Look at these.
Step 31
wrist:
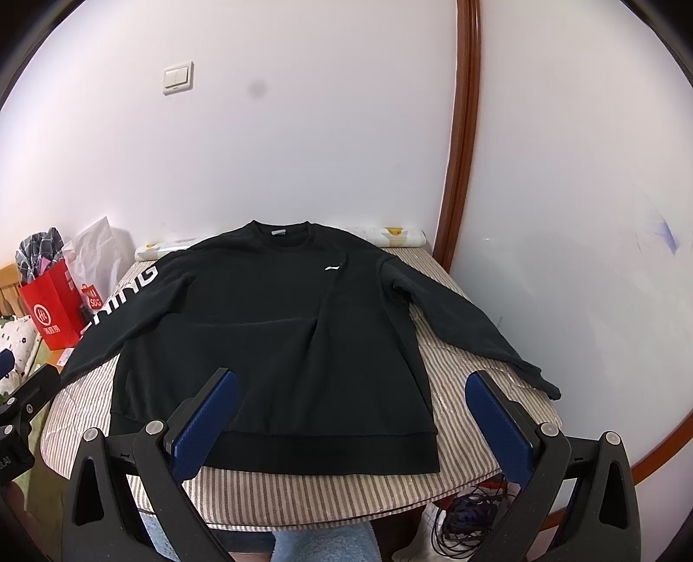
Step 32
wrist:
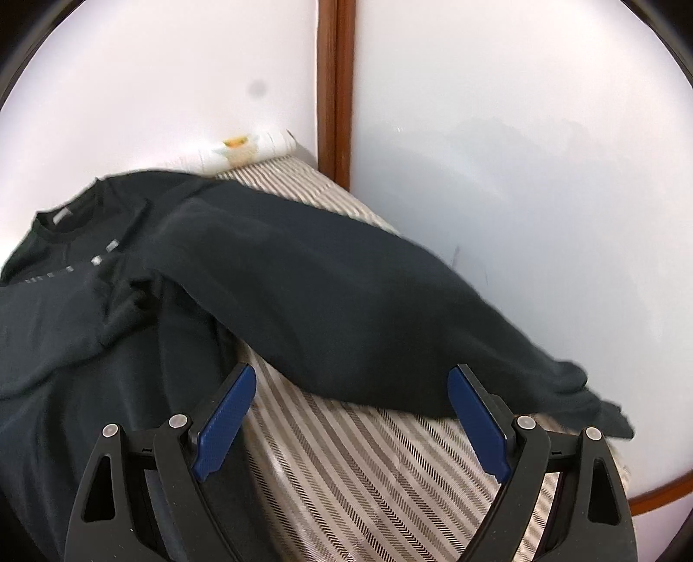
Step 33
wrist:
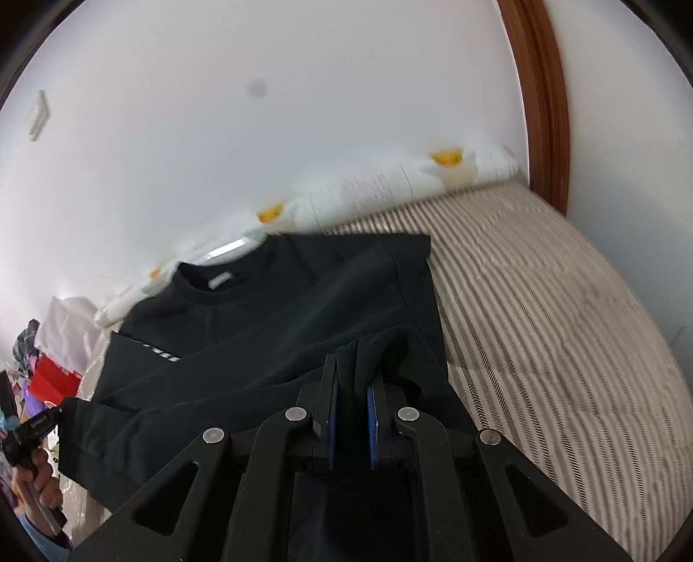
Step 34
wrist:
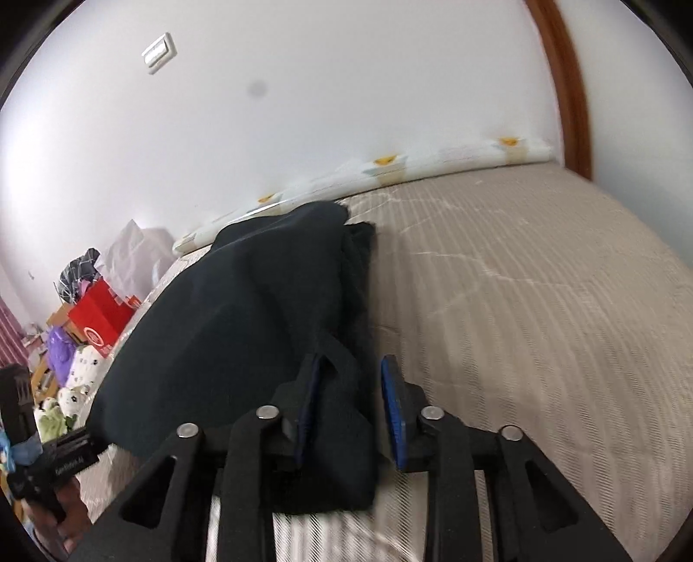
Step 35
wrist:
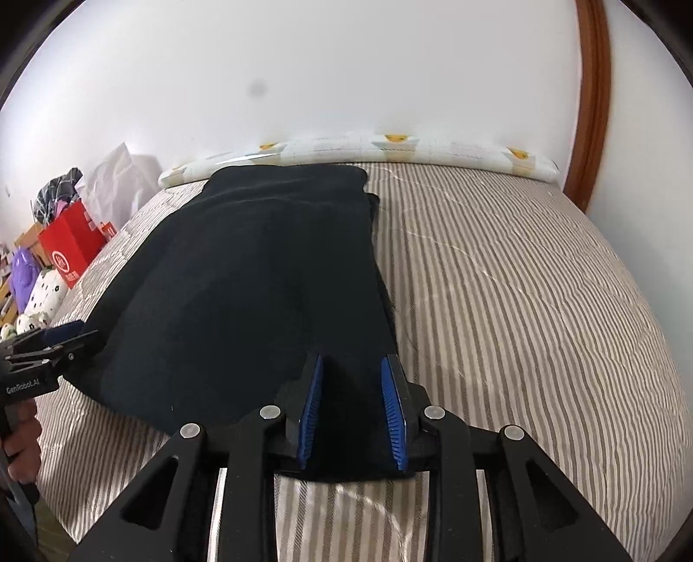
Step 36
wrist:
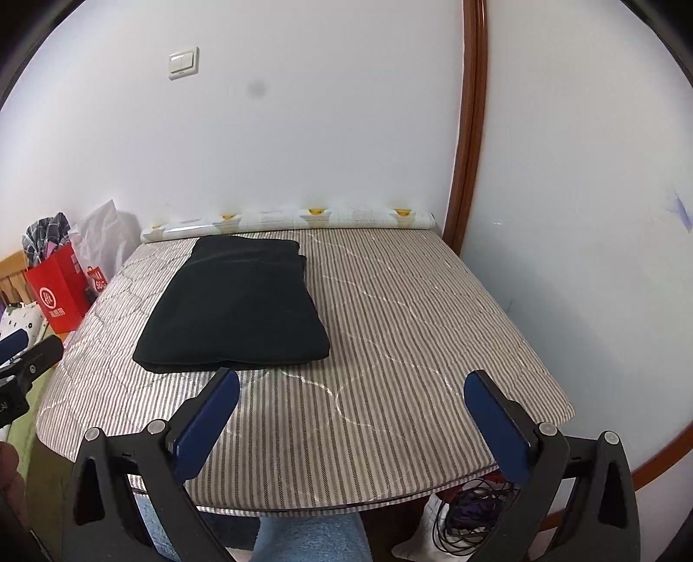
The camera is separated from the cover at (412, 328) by 425 millimetres.
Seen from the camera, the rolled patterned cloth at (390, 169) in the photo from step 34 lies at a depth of 459 millimetres.
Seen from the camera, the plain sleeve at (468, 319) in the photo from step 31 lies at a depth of 483 millimetres.
